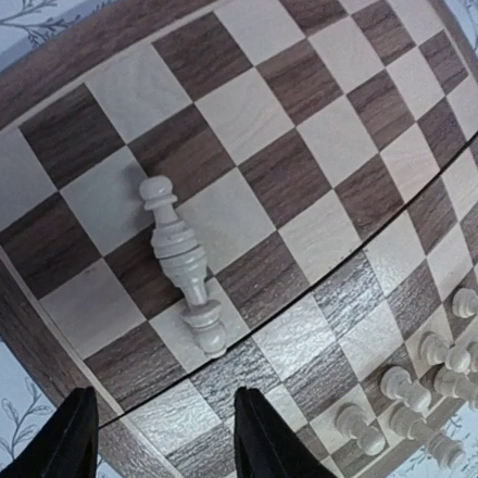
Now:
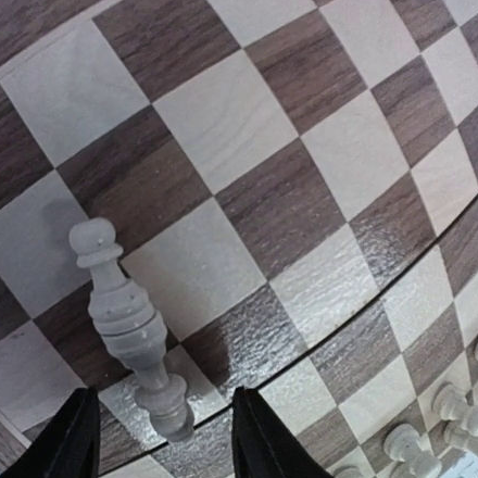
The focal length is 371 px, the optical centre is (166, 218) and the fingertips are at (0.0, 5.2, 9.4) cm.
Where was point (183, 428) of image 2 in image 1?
[217, 345]
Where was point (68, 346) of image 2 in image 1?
[130, 278]
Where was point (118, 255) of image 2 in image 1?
[174, 202]
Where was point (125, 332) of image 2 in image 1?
[178, 255]
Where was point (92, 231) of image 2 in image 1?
[157, 184]
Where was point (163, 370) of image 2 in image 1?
[203, 290]
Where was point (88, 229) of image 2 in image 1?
[154, 182]
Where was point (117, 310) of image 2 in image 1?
[173, 238]
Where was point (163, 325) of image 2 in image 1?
[204, 254]
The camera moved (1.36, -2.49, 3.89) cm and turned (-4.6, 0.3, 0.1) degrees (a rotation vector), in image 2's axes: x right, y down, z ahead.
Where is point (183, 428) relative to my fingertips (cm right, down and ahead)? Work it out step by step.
In image 1: (217, 345)
Lens distortion: too large to triangulate
Depth by eye ≈ 9.8 cm
Right of the camera ≈ 0.5 cm
Down from the camera ≈ 6.2 cm
Offset = (right, down, depth) - fingertips = (0.5, 6.2, 9.8) - (0.0, 5.2, 9.4) = (0.5, 1.0, 0.4) cm
Is that point where the fingertips would close? maybe
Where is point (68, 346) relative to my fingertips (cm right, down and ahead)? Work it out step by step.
In image 1: (130, 278)
Lens distortion: significant, but it mostly cancels in the depth
With the camera's turn undone = (130, 278) rotated by (4.6, -0.3, -0.1) degrees = (128, 248)
Parallax in y = 248 - 346 = -98 px
Pixels from centre = 248 - 218 = 30 px
Depth = (focal length · move down - pixels from centre · move ahead) / parallax = (371 · (-2.49) - 30 · 3.89) / (-98) = (-923.79 - 116.7) / (-98) = -1040.49 / (-98) = 10.6 cm
Right of the camera ≈ -3.0 cm
Down from the camera ≈ 3.9 cm
Offset = (right, down, depth) - fingertips = (-3.0, 3.9, 10.6) - (0.0, 5.2, 9.4) = (-3.0, -1.3, 1.2) cm
Is that point where the fingertips would close? no
